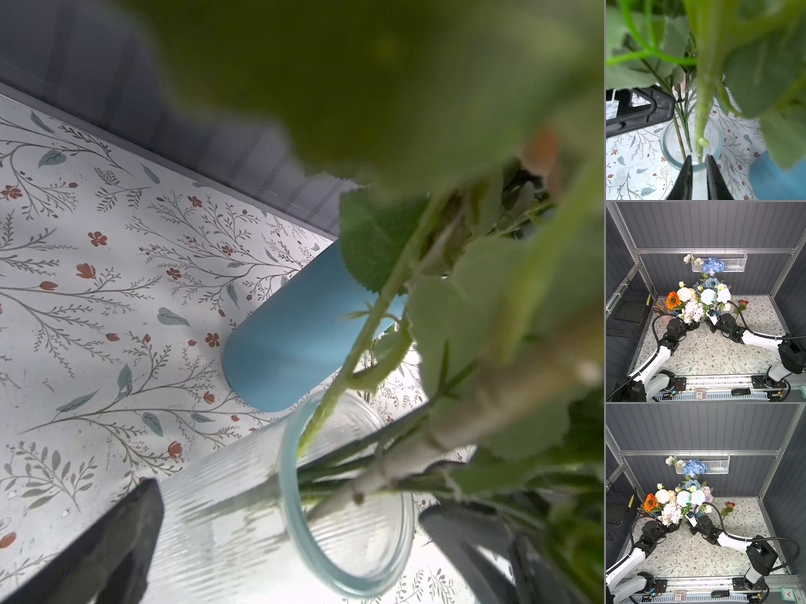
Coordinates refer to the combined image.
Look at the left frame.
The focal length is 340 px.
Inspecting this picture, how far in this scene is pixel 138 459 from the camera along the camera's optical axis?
0.27 metres

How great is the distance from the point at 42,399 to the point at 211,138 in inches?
14.79

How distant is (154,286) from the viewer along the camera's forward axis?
14.15 inches

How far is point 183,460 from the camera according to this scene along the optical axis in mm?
288

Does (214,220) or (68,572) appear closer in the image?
(68,572)

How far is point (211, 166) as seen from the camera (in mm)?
533

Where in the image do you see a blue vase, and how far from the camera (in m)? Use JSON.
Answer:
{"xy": [294, 335], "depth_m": 0.288}

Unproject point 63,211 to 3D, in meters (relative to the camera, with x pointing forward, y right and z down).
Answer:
(0.340, -0.224, -0.080)

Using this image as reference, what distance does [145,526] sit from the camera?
0.301 feet

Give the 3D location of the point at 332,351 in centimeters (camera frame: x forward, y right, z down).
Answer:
(28.4, 2.7, 3.9)

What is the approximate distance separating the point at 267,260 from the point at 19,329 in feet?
0.94

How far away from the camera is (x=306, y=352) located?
29.0 centimetres

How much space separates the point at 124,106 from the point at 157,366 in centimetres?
32.1

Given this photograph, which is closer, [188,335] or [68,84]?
[188,335]

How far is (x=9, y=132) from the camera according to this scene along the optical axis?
0.35m

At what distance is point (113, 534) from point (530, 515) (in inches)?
3.72

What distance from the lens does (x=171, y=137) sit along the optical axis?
48.5 centimetres

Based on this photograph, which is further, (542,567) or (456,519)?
(456,519)
